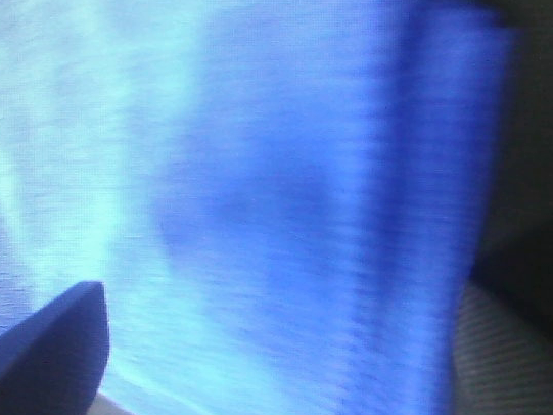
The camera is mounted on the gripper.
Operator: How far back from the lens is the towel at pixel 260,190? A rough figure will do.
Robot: ~12 cm.
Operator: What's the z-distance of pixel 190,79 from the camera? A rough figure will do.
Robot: ~11 cm.
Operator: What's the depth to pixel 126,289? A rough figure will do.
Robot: ~16 cm.
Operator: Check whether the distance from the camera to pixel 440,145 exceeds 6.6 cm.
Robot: Yes.
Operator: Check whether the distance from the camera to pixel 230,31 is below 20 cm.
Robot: Yes.
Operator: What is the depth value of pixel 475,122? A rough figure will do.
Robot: ~10 cm.
